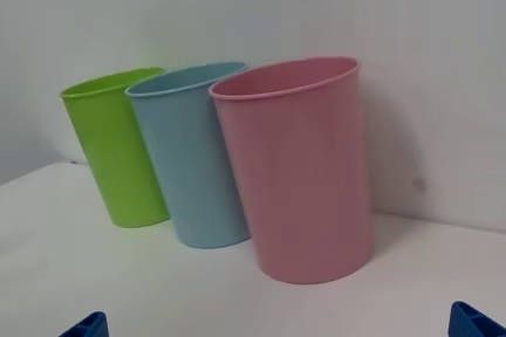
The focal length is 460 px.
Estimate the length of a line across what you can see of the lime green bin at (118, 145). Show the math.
True size ≈ 25.4 cm
Opposite edges: (111, 76), (117, 225)
Size in pixels = √((117 − 111)² + (225 − 76)²) = 149 px
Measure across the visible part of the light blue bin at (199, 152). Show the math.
True size ≈ 26.1 cm
Opposite edges: (186, 68), (189, 246)
Size in pixels = √((189 − 186)² + (246 − 68)²) = 178 px
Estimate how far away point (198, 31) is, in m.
0.69
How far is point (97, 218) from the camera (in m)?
0.80
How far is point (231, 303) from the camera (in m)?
0.52
